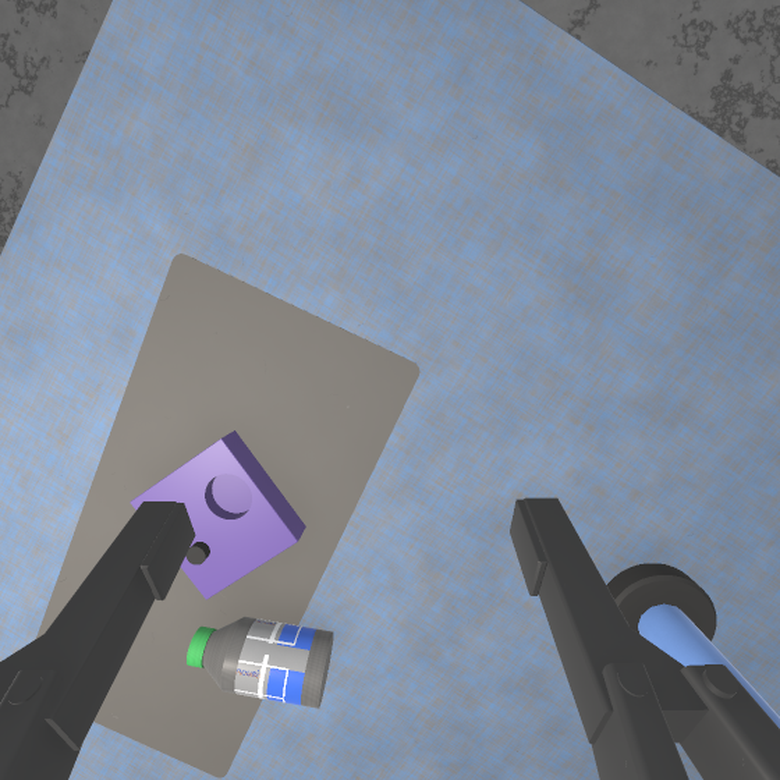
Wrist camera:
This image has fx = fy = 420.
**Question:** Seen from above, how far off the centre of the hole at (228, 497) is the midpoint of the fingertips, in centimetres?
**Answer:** 16

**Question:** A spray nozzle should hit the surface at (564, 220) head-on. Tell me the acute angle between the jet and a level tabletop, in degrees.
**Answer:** 90

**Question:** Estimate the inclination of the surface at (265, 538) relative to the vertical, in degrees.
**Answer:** 90

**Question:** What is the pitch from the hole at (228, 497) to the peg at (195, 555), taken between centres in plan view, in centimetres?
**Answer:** 6

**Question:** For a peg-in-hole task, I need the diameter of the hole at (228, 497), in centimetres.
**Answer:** 4

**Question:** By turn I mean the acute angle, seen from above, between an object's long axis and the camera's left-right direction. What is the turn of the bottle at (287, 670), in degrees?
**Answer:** 8

